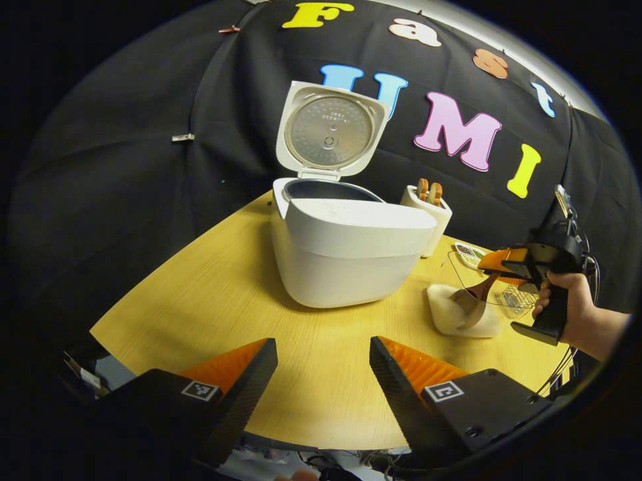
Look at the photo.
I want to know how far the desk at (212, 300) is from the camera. roughly 31.2cm
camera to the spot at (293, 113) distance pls roughly 37.1cm
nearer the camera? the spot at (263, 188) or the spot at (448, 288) the spot at (448, 288)
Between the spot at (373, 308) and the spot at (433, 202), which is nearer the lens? the spot at (373, 308)
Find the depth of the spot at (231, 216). roughly 58.5cm
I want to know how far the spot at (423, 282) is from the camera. roughly 46.3cm
